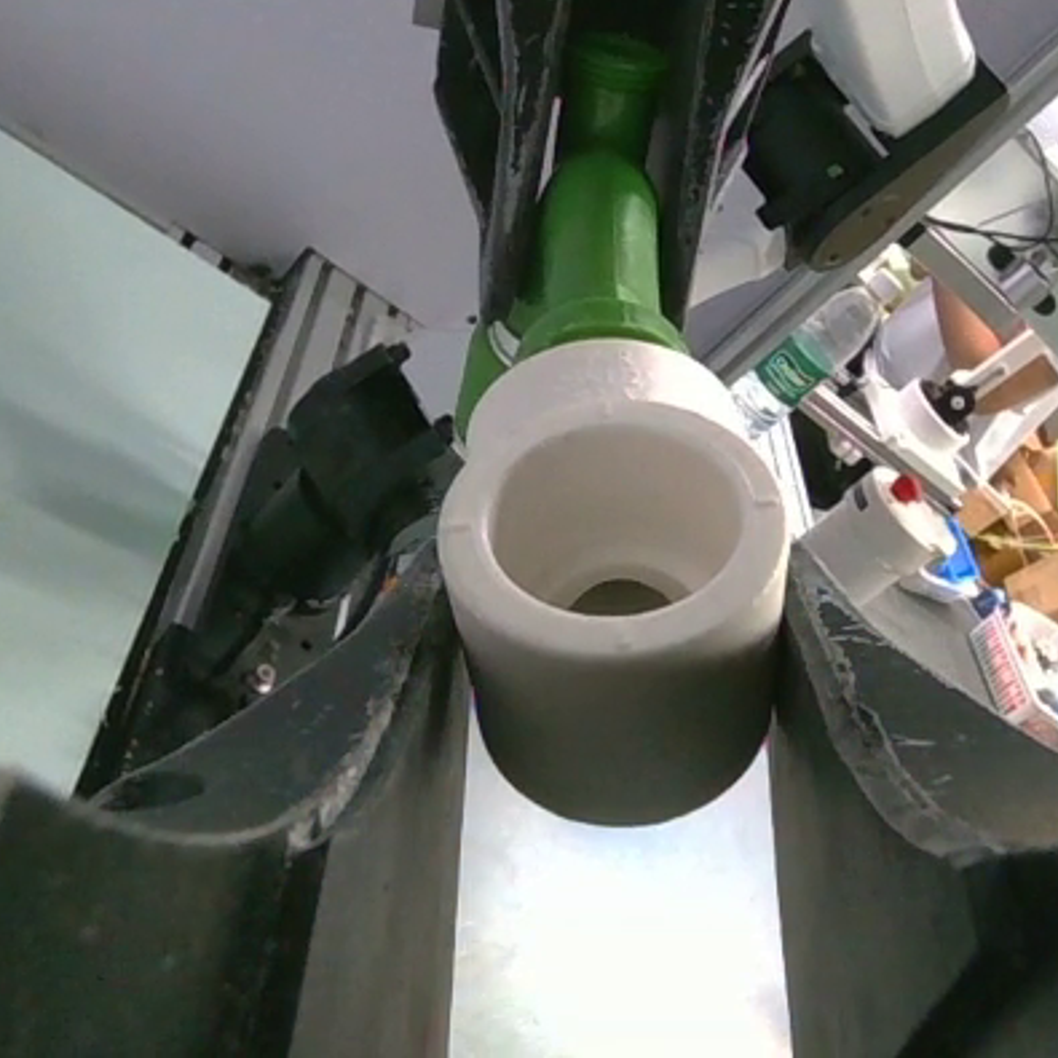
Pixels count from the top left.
Input: Would you mind estimating how wide the white fitting @ (614, 507) is? [centimeters]
Output: 3.1 cm wide.
Input: I'd like the distance from the camera to the white fitting @ (614, 507). [centimeters]
Output: Maybe 12.0 cm.
Input: I'm curious how long the white fitting @ (614, 507) is. [centimeters]
Output: It measures roughly 5.2 cm.
